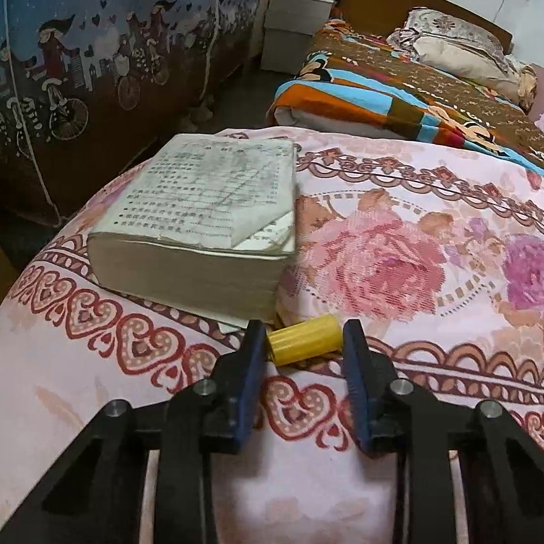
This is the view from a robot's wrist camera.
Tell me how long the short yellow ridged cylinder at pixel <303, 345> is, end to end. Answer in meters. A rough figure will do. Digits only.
0.03
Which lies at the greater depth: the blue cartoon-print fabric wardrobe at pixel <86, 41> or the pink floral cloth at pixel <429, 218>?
blue cartoon-print fabric wardrobe
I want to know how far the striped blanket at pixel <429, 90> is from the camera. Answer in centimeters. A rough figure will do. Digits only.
93
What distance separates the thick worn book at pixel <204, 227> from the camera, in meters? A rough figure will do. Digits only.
0.12
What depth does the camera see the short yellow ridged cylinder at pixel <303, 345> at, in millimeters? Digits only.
112
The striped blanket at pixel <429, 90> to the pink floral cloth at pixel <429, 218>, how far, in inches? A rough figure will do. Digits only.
40
